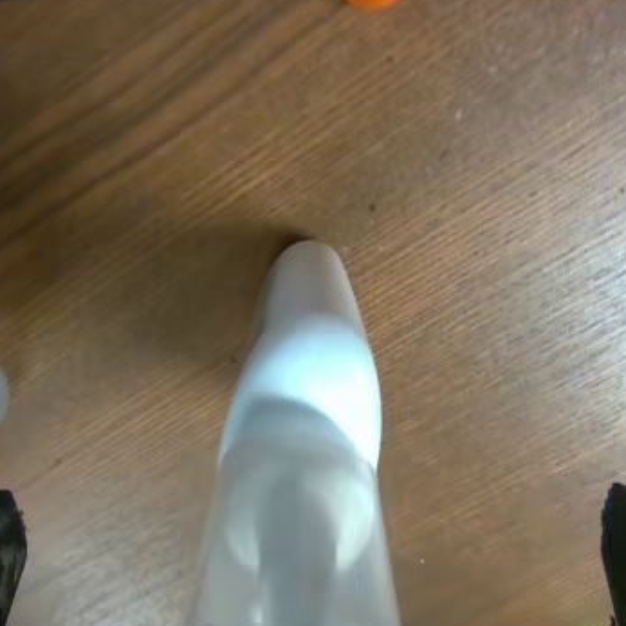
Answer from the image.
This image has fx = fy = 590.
image from the wrist: is it up or down to get on the white bottle located at (318, 414)
Answer in a sentence.
I'd say up.
What lateral offset do the fingertips have to make up to be aligned with the white bottle located at (318, 414)? [mm] Tell me briefly.
From here, 5 mm to the right.
How far ahead of the fingertips is the white bottle located at (318, 414), measured along the gripper's pointing direction? [mm] Tell me briefly.
Estimated 16 mm.
